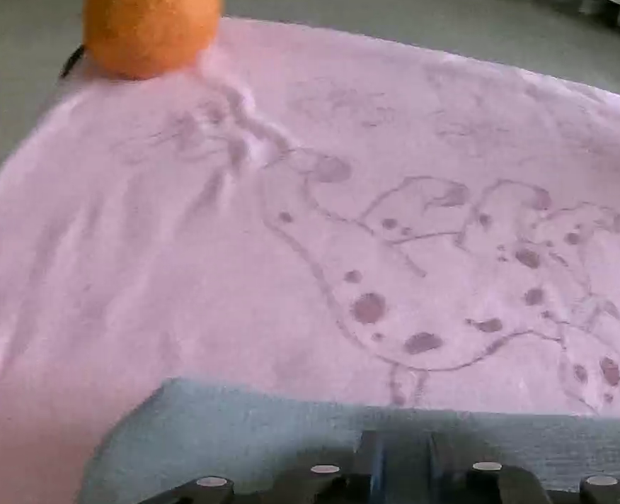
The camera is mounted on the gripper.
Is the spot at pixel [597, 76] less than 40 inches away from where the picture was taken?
no
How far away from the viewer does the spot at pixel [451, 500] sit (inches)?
3.6 inches
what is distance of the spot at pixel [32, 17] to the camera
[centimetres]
142.8 centimetres
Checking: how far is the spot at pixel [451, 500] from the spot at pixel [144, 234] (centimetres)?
19.7 centimetres
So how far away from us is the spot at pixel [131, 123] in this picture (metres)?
0.311 metres
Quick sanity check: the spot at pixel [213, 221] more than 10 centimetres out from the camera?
yes
